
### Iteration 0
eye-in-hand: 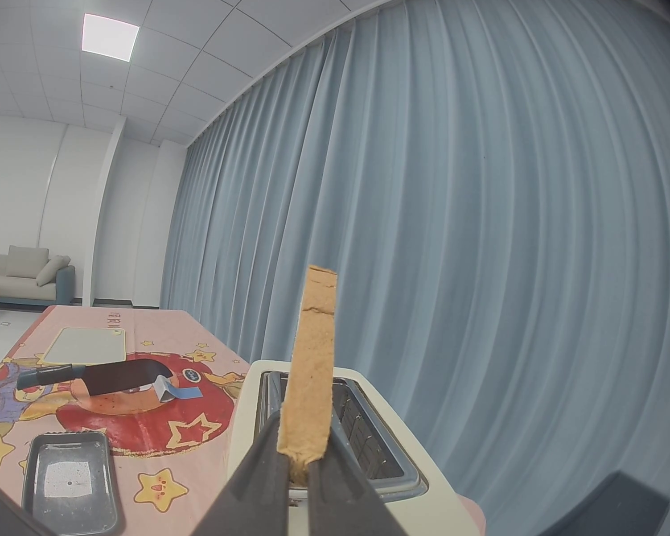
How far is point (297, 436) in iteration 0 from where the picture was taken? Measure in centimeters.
5.9 centimeters
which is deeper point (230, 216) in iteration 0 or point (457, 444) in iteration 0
point (230, 216) in iteration 0

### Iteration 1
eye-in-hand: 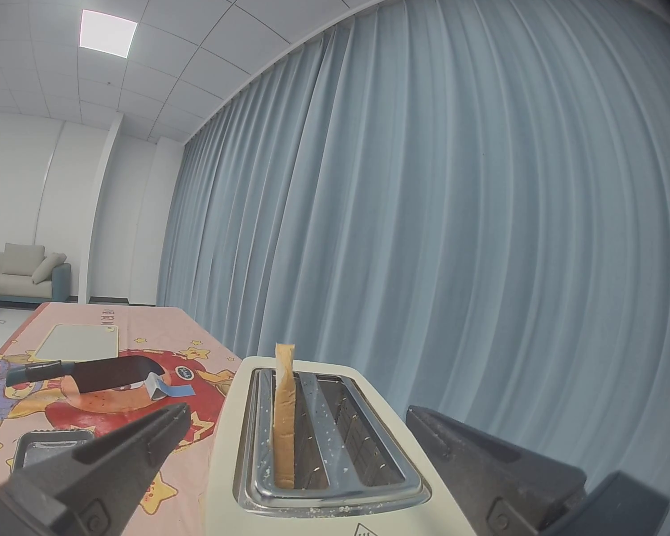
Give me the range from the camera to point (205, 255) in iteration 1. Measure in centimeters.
183.1 centimeters
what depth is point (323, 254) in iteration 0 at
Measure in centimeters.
107.2 centimeters

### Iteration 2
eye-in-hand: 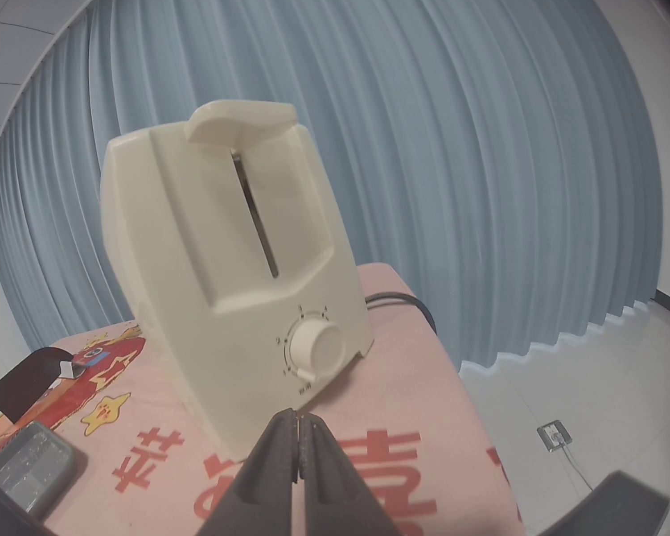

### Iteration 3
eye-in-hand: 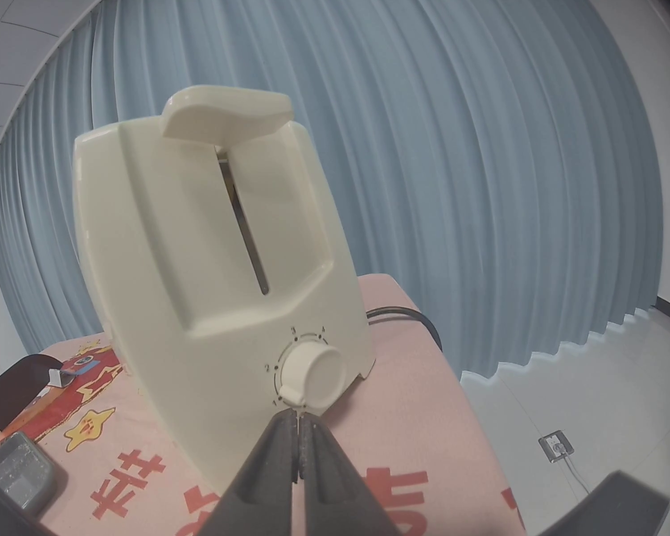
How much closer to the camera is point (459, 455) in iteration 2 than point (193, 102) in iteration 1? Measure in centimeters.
212.8 centimeters
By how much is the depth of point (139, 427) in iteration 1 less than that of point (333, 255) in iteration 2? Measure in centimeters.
8.5 centimeters

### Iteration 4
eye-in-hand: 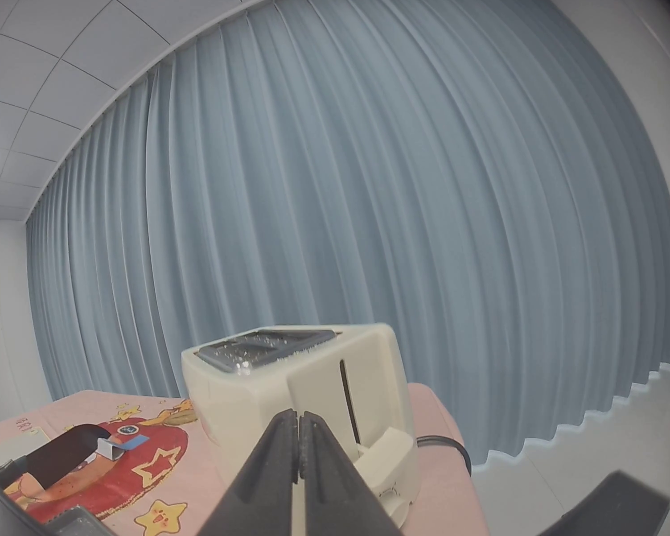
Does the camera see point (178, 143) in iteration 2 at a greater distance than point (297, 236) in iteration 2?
no
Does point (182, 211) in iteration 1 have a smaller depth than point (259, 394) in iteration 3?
no
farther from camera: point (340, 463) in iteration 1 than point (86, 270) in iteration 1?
no
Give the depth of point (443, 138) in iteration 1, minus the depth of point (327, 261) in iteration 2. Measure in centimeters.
64.9 centimeters
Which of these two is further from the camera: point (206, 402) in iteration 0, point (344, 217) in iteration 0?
point (344, 217) in iteration 0
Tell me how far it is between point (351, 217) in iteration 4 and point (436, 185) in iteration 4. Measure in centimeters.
32.6 centimeters
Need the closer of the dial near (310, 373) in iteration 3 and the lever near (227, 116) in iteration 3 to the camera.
the lever
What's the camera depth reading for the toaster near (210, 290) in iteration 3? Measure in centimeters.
7.4 centimeters
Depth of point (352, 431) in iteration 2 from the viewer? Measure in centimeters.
9.6 centimeters
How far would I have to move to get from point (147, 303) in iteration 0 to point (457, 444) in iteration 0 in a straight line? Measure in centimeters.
407.4 centimeters
